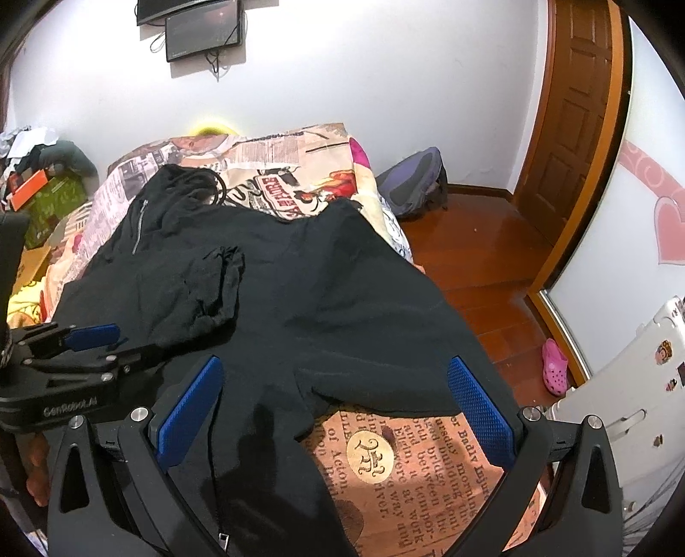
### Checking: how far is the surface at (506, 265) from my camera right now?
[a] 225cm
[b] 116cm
[b]

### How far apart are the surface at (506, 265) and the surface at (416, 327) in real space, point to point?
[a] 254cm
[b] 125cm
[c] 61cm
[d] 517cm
[b]

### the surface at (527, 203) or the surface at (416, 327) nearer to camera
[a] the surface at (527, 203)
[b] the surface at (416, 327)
[b]

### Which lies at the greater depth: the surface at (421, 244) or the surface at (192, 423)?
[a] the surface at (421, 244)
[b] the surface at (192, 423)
[a]

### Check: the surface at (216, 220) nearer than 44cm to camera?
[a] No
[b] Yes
[b]

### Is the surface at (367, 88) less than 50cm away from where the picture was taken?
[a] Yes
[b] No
[b]

